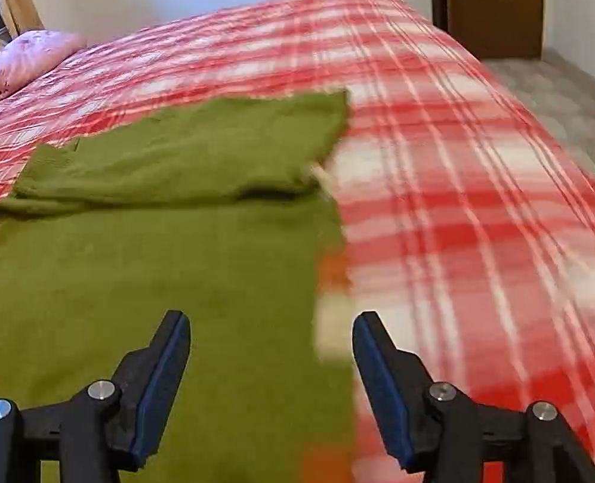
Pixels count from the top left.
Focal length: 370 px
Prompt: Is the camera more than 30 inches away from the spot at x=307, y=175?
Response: No.

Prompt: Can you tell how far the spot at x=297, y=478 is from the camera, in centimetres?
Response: About 15.4 centimetres.

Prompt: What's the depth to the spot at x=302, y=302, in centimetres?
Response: About 22.1 centimetres.

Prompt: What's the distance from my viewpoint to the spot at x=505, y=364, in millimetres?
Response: About 173 millimetres.

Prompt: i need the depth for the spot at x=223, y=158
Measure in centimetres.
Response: About 32.9 centimetres.

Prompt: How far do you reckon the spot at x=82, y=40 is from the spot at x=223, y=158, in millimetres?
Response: About 1644 millimetres.

